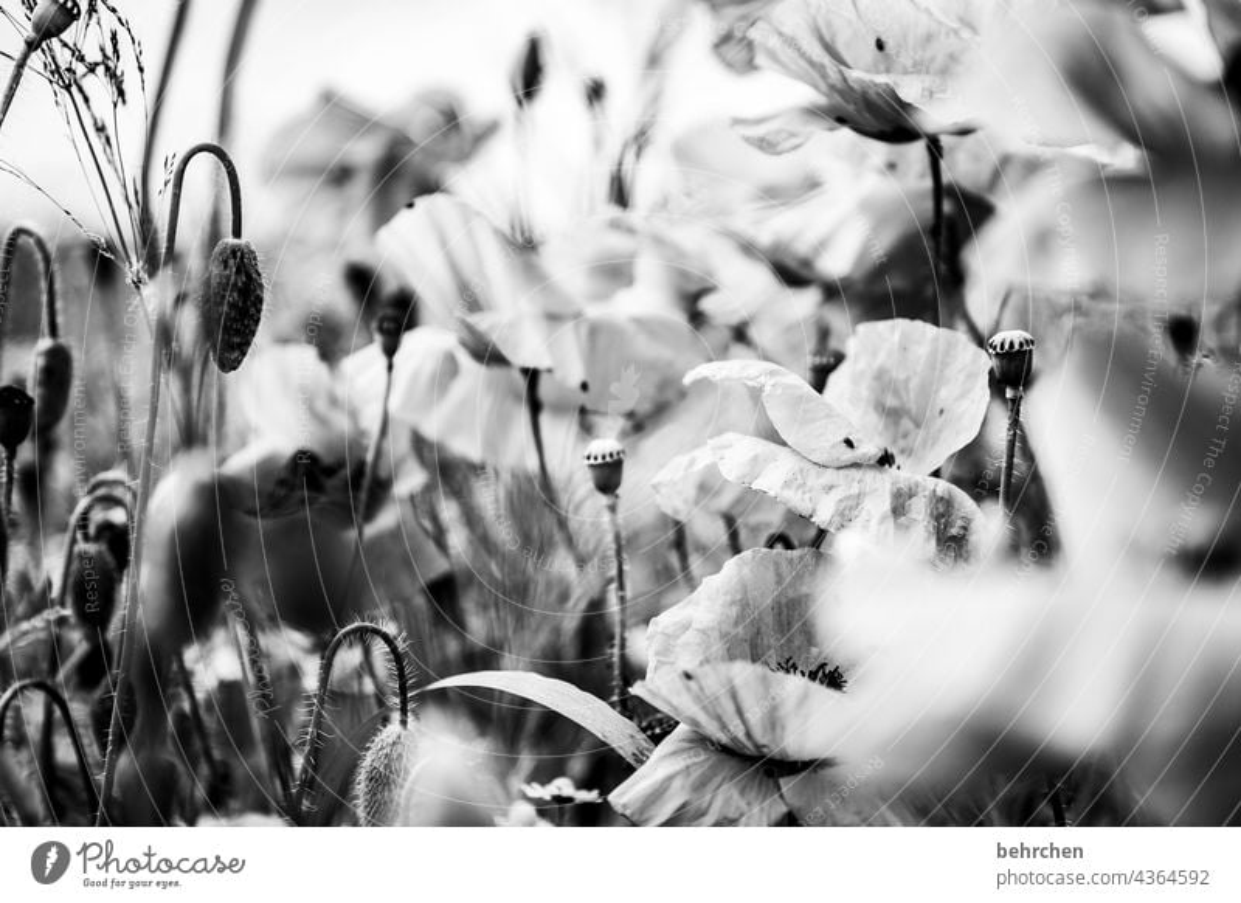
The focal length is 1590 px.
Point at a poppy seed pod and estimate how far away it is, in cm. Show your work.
Position in the image: (231, 303)
Opposite edges: (227, 371), (236, 239)
Size in the image = √((236 - 227)² + (371 - 239)²) = 132 px
Physical size ≈ 2.1 cm
Distance from the camera = focal length · physical size / size in the image = 1590 · 2.1 / 132 = 25.3 cm
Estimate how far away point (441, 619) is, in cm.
25.7
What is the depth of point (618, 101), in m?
0.26
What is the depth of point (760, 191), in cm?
25.6
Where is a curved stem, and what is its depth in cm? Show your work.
Position in the image: (146, 458)
Opposite edges: (95, 821), (207, 141)
Size in the image = √((207 - 95)² + (821 - 141)²) = 689 px
Physical size ≈ 11.3 cm
Distance from the camera = focal length · physical size / size in the image = 1590 · 11.3 / 689 = 26.1 cm
